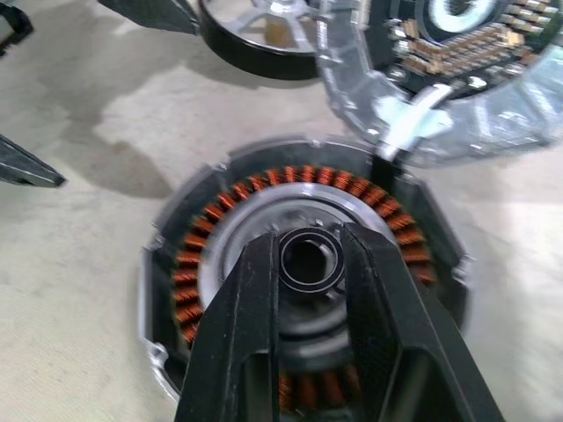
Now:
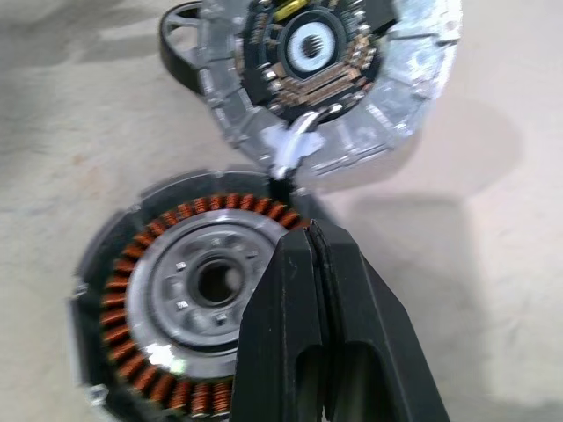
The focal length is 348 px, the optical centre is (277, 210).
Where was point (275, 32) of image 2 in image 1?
out of view
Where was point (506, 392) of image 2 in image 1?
out of view
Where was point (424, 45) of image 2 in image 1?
out of view
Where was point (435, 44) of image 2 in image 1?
out of view
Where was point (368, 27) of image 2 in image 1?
out of view
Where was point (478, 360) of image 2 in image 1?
out of view
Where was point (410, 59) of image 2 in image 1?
out of view
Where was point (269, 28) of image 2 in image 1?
out of view
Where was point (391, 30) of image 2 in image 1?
out of view
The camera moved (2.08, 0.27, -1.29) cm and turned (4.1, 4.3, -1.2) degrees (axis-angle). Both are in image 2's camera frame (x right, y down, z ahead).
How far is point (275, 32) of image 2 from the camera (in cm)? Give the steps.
Match in image 1: out of view, so can't triangulate
Depth by eye ≈ 11.9 cm
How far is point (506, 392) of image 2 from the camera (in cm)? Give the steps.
Match in image 1: out of view, so can't triangulate
Depth by eye ≈ 10.8 cm
